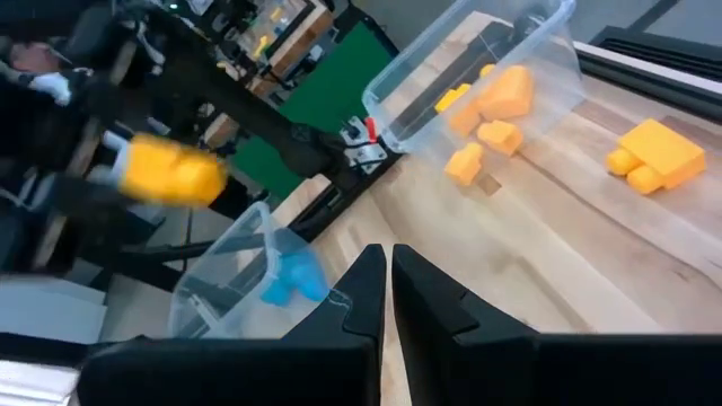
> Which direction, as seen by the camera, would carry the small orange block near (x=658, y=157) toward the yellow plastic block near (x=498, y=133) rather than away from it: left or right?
left
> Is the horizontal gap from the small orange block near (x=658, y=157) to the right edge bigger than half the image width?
no
